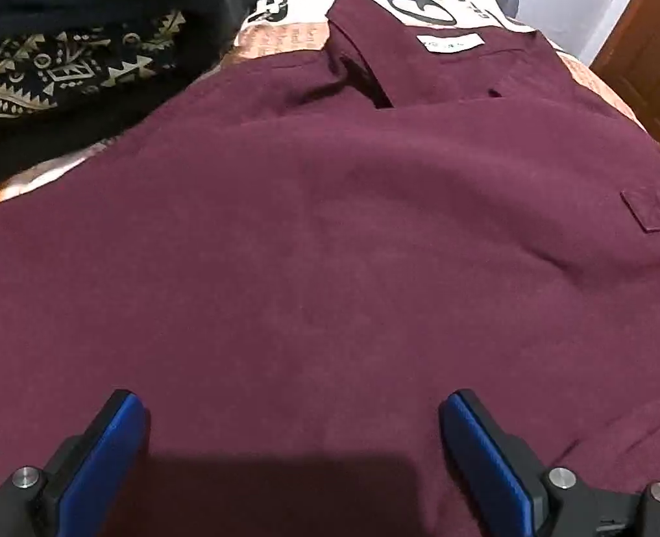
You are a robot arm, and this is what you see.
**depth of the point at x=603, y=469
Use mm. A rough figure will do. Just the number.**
91

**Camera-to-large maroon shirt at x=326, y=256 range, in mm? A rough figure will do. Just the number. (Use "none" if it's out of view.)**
140

